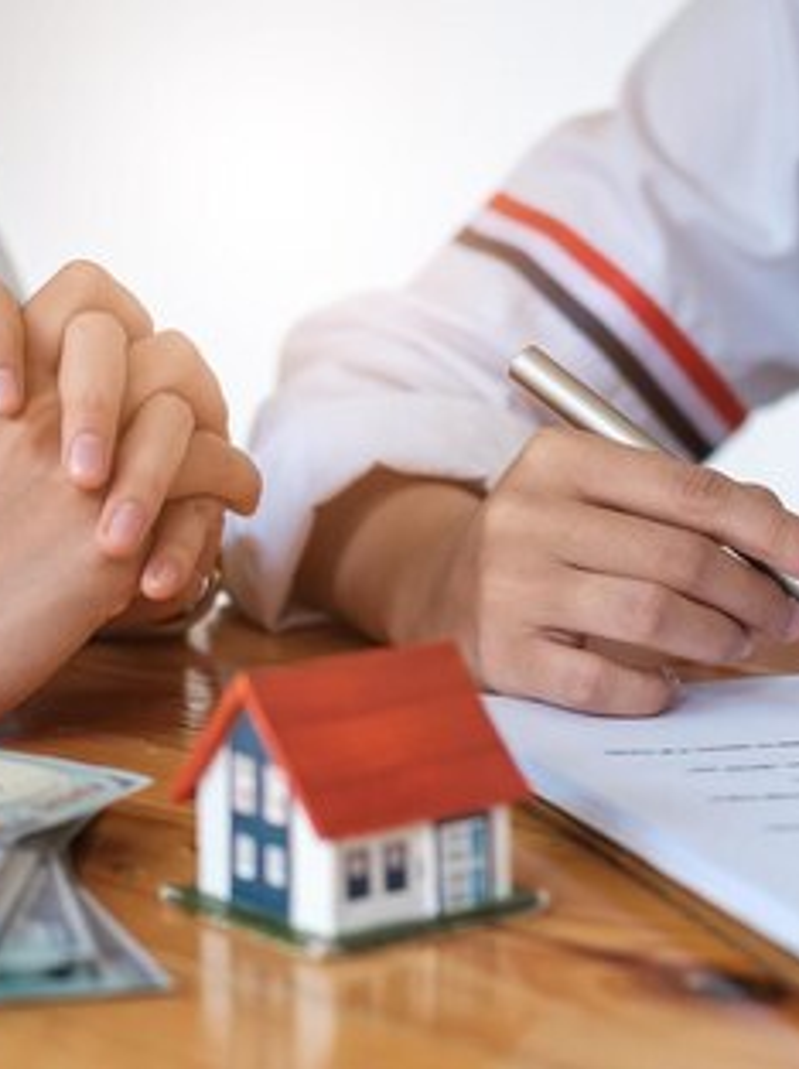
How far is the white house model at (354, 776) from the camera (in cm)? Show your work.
Edge pixels: (175, 790), (526, 790)
Actual size ≈ 8.4 cm
Size in pixels = 526 - 175 = 351 px
Focal length ≈ 2420 px
Distance = focal length · actual size / size in pixels = 2420 · 8.4 / 351 = 57.9 cm
